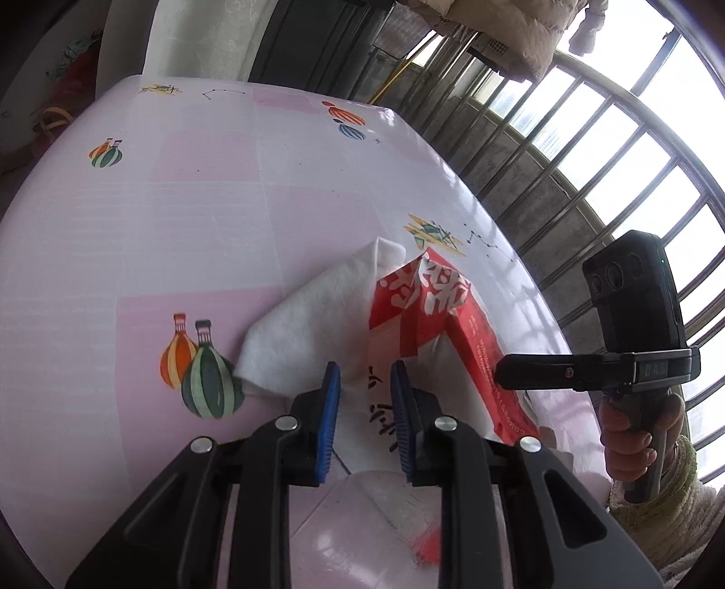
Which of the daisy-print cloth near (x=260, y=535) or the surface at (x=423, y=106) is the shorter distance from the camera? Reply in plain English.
I don't see a daisy-print cloth.
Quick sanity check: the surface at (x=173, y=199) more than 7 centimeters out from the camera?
Yes.
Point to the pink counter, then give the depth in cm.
(x=135, y=226), 12.4 centimeters
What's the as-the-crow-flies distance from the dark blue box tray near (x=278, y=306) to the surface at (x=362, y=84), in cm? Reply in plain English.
I can't tell, because I don't see any dark blue box tray.
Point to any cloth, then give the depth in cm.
(x=316, y=317), 13.4 centimeters
